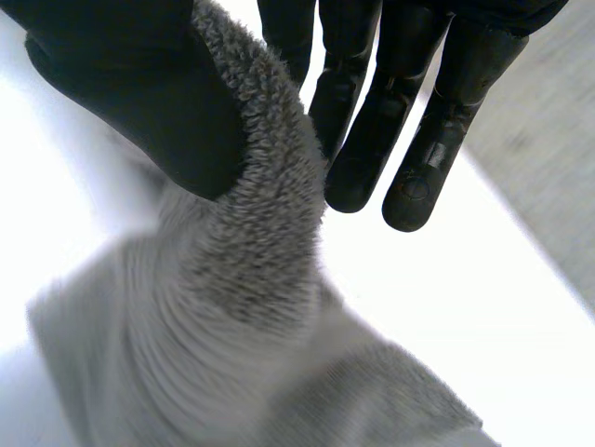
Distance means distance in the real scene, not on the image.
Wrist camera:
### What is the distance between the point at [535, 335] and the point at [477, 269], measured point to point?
4.6 in.

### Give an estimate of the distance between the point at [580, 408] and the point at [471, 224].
10.1 in.

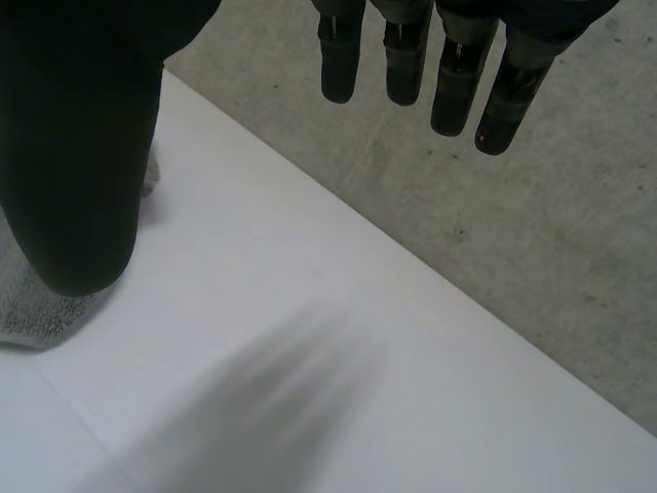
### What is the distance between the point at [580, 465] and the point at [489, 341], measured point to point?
6.7 in.

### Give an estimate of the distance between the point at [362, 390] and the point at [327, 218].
12.3 in.

